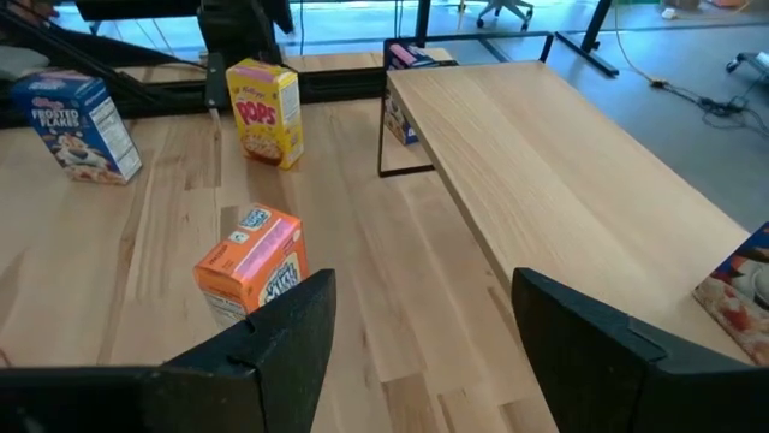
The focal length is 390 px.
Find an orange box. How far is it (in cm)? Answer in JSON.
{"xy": [252, 268], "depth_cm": 26.2}
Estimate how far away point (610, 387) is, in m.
0.07
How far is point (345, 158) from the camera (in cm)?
55.2
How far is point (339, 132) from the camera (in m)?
0.60
